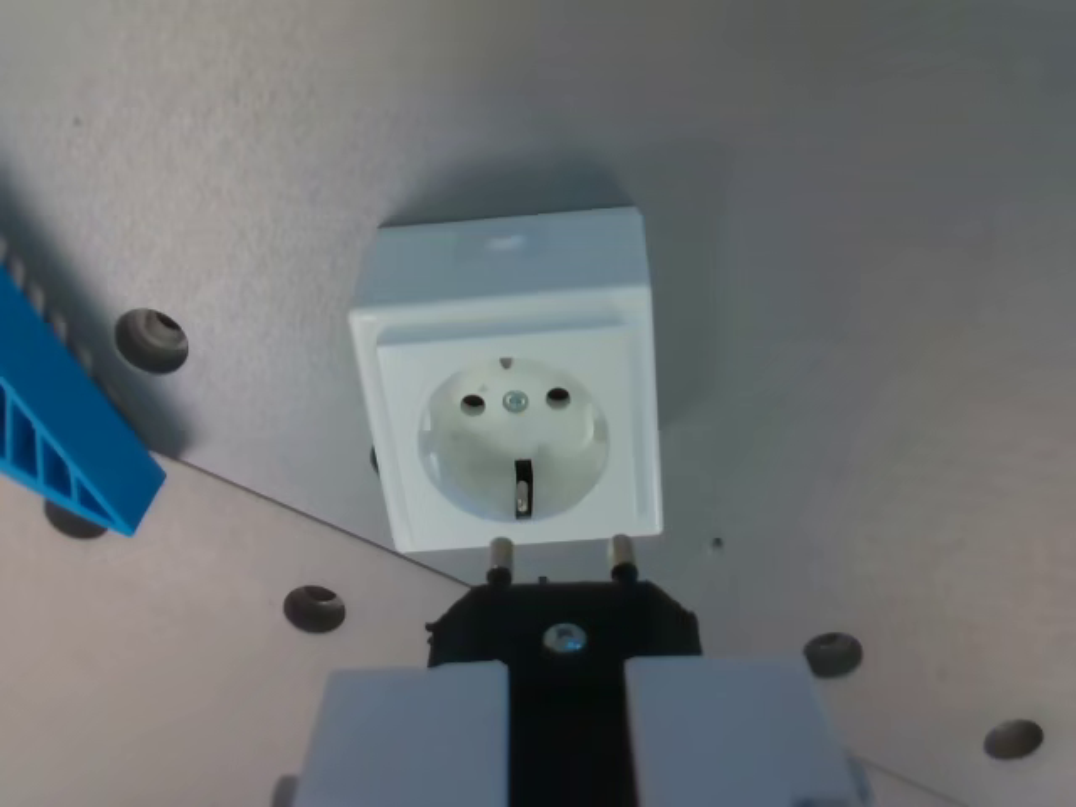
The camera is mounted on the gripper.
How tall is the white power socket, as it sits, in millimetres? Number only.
49

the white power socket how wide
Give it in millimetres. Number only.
61

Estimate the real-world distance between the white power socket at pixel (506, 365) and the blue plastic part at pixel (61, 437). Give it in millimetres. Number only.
109

